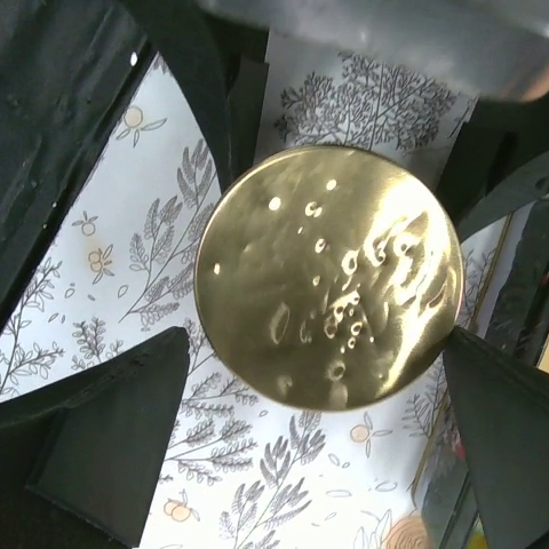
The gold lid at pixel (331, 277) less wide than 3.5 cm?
Nope.
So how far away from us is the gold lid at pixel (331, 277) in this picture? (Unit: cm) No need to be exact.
13
